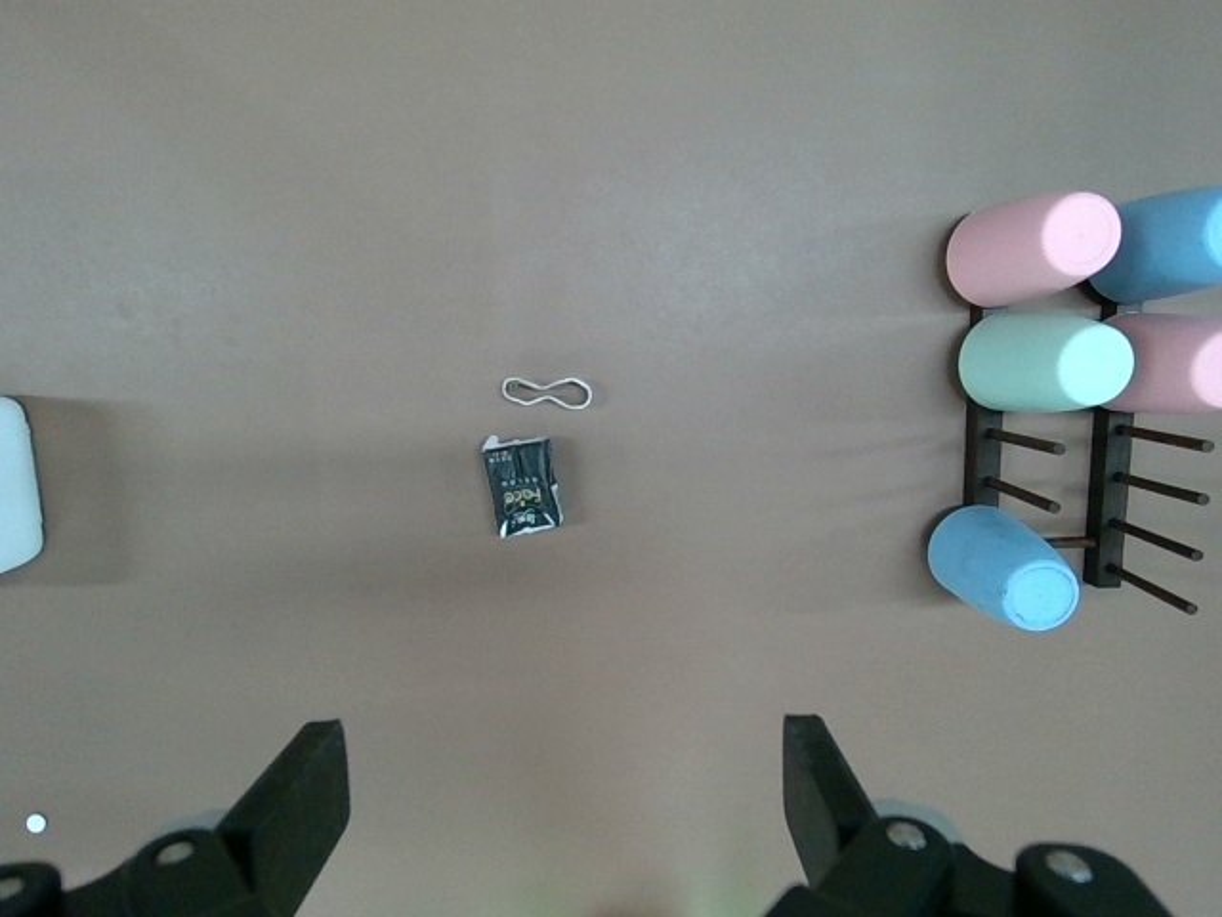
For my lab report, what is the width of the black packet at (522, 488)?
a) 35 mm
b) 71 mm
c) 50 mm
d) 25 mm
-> c
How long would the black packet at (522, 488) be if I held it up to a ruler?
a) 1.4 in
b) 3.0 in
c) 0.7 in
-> b
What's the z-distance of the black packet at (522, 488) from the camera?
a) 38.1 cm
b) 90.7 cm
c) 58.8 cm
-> c
